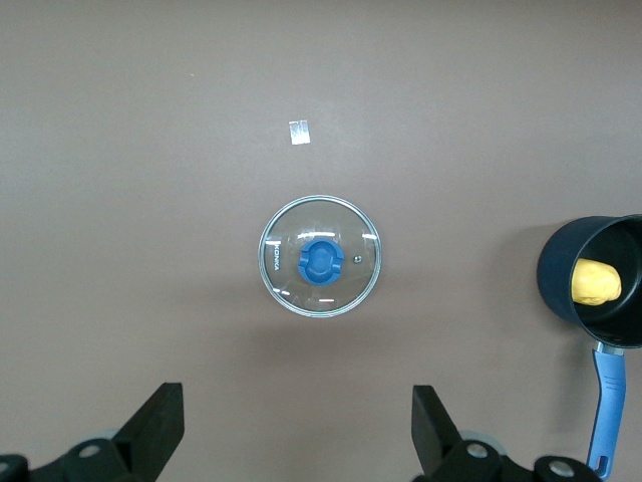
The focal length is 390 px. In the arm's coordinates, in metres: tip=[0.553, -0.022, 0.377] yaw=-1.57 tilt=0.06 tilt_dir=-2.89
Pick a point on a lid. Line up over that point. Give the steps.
Lid: at (319, 246)
Where the gripper would land: (312, 252)
Error right in the picture: about 0.010 m
Error up in the picture: about 0.008 m
Picture right, in the arm's axes = (cos(yaw), sin(yaw)) = (cos(-1.57), sin(-1.57)) = (0.001, -1.000)
Picture up, in the arm's axes = (-sin(yaw), cos(yaw)) = (1.000, 0.001)
Move = error right * picture right + error up * picture up = 0.010 * (0.001, -1.000) + 0.008 * (1.000, 0.001) = (0.008, -0.010) m
Target = tip + move = (0.553, -0.022) + (0.008, -0.010) = (0.561, -0.032) m
Distance to move = sqrt(0.008^2 + (-0.010)^2) = 0.013 m
Already lined up (within 0.02 m)? 0.013 < 0.02, so yes
